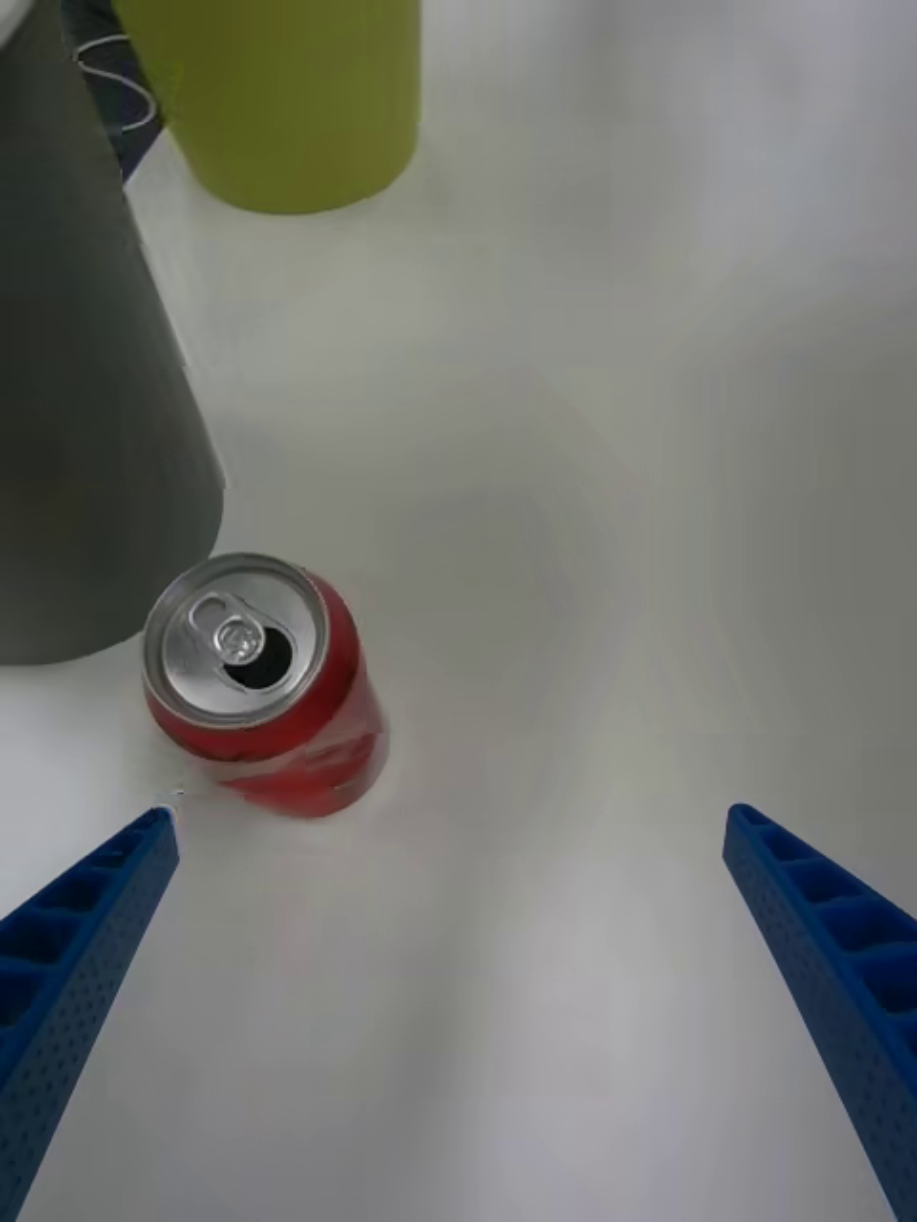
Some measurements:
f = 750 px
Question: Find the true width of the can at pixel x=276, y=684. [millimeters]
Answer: 61 millimeters

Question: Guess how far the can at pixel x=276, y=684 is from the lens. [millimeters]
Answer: 211 millimeters

